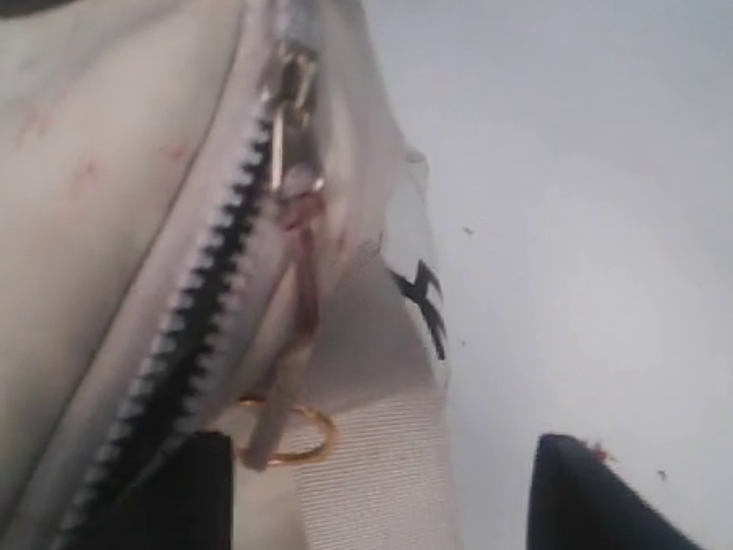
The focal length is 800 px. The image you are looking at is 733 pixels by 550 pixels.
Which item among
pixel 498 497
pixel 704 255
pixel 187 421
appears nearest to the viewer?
pixel 187 421

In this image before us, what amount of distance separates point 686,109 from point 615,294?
0.486 feet

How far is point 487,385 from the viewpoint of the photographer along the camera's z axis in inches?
11.88

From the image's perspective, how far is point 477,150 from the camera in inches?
14.21

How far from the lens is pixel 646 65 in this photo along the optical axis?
1.454 ft

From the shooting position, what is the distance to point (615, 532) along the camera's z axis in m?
0.09

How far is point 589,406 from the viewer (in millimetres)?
316

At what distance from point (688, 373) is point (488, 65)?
17.2cm

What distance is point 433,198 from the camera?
0.34m

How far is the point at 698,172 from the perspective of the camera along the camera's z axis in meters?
0.42

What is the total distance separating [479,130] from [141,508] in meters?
0.30

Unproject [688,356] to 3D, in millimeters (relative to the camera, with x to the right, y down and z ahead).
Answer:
(141, 36, 351)

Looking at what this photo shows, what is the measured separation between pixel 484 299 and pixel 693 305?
0.369 ft

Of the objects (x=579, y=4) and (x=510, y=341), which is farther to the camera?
(x=579, y=4)

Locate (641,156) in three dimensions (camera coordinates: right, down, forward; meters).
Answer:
(0.140, -0.060, 0.405)

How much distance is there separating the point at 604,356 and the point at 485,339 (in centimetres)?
5.7

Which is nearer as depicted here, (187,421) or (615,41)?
(187,421)

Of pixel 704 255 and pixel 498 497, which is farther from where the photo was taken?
pixel 704 255

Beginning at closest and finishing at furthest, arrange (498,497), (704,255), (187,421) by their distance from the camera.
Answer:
(187,421) < (498,497) < (704,255)

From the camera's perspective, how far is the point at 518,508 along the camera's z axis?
0.28m

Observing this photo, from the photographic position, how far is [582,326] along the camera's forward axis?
33.5 centimetres

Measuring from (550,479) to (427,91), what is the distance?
0.925ft

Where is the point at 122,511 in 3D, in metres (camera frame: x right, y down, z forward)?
(-0.027, 0.026, 0.090)
